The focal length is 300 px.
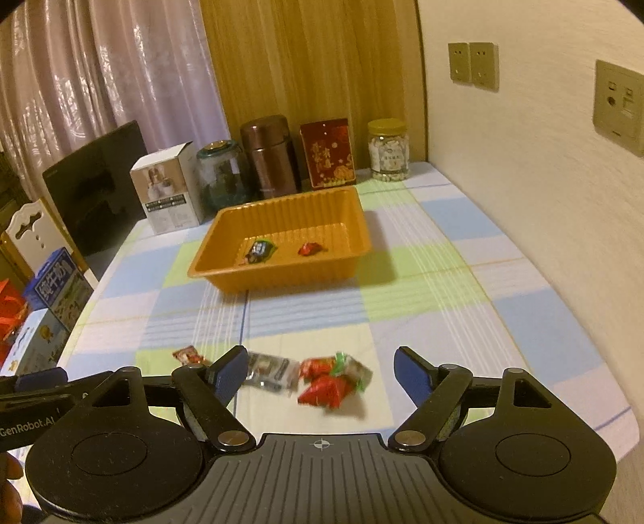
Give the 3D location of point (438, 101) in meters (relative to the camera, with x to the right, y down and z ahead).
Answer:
(0.274, -0.423, 0.592)

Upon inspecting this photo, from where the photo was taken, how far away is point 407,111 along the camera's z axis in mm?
663

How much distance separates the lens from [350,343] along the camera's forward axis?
360 mm

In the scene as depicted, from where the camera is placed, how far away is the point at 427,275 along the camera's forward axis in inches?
16.84

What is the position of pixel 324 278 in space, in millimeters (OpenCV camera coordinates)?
(1, -1, 441)

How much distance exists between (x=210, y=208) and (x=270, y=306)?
378 mm

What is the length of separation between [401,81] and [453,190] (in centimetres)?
30.6

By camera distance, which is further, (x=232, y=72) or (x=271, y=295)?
(x=232, y=72)

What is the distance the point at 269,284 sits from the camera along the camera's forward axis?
1.473 ft

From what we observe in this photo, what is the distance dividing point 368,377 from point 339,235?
0.943 feet

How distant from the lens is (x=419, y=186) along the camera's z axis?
2.113ft

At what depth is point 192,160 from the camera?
625mm

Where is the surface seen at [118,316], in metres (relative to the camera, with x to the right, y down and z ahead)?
(-0.376, 0.069, 0.457)

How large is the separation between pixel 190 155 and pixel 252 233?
266 mm

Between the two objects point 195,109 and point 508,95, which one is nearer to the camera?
point 508,95

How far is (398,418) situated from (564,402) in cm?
19.8

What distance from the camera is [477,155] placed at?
50.8cm

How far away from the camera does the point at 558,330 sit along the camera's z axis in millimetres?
305

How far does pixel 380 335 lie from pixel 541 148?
0.358m

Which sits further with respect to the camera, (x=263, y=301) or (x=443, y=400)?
(x=263, y=301)

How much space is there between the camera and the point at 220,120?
1312mm

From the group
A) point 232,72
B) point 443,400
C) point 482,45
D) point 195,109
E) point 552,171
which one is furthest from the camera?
point 195,109

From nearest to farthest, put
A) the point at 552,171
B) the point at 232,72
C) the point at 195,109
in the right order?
the point at 552,171
the point at 232,72
the point at 195,109
